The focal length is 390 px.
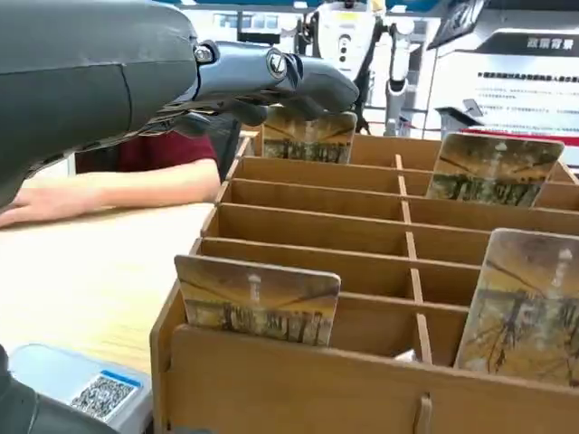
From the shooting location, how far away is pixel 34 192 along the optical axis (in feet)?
1.420

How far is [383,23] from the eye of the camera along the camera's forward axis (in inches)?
78.72

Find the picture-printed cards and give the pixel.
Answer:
(258, 299)

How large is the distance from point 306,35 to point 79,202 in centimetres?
178.5

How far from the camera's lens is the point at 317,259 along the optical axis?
0.182 metres

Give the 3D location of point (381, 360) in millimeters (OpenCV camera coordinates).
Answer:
(32, 51, 140)

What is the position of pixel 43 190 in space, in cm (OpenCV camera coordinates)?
(-29.5, -3.2, 44.1)

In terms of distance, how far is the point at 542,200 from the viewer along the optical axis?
8.89 inches

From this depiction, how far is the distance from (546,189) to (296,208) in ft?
0.459

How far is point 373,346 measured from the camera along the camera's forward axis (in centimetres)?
16.5

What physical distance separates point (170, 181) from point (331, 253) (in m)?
0.443

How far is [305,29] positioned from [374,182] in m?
1.973

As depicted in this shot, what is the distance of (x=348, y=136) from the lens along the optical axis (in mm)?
231

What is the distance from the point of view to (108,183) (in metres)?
0.500

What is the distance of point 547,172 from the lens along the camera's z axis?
202 millimetres
